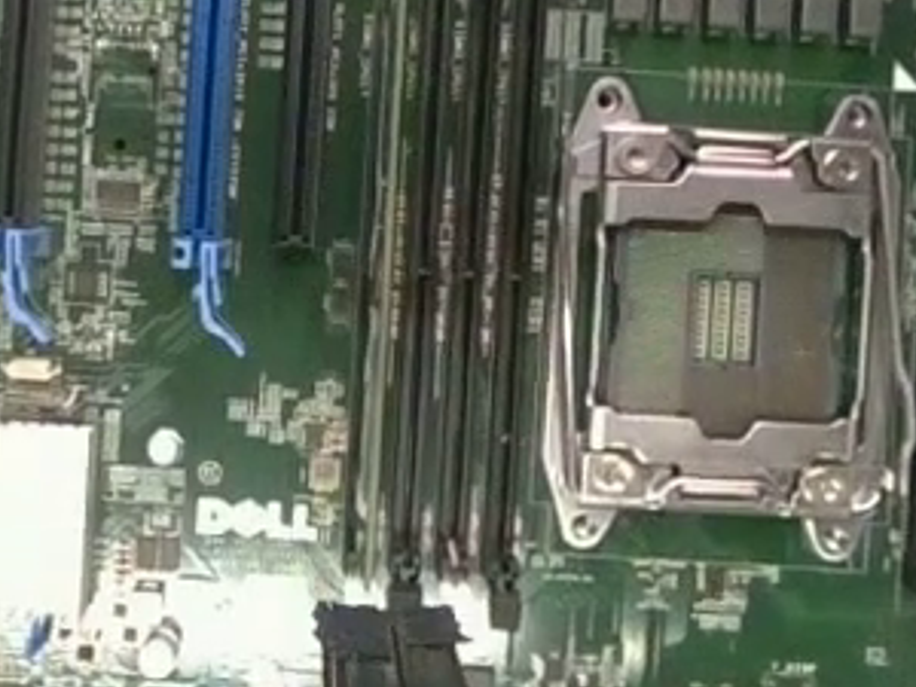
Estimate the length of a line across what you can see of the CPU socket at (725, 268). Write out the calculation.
Real span ≈ 8.2 cm
Edge pixels: (714, 512), (732, 134)
Apparent span = √((732 - 714)² + (512 - 134)²) = 378 px
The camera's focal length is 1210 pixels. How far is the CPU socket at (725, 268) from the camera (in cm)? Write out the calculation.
Distance from the camera = focal length · real span / apparent span = 1210 · 8.2 / 378 = 26.2 cm
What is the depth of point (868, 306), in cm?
26.0
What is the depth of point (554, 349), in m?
0.26
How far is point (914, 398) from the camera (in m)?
0.26
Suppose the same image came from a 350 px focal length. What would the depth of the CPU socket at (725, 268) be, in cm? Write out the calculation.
Distance from the camera = focal length · real span / apparent span = 350 · 8.2 / 378 = 7.6 cm
